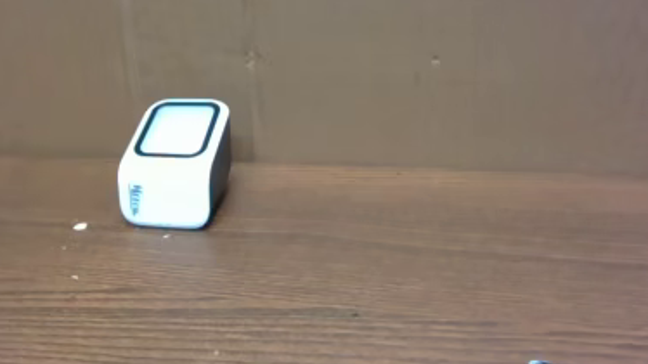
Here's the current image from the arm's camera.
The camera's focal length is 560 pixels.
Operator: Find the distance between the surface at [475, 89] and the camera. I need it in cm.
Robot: around 61.1 centimeters
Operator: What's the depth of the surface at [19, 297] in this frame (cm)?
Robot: around 41.9 centimeters
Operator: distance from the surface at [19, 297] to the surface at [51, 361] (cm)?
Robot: around 9.3 centimeters
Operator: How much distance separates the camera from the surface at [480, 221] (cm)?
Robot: around 53.7 centimeters
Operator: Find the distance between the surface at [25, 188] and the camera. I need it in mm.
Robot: around 602 millimeters
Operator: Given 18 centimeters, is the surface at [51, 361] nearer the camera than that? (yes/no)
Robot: no
